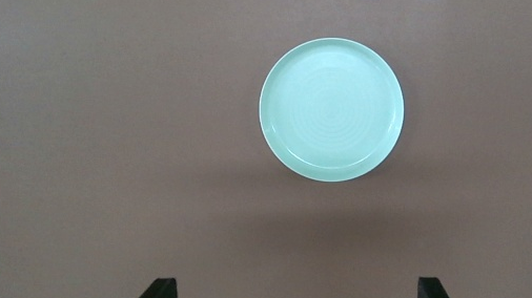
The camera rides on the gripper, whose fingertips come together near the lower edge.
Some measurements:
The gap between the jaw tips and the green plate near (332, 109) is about 38 centimetres.
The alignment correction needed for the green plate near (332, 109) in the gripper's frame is 2 centimetres to the right and 6 centimetres up.
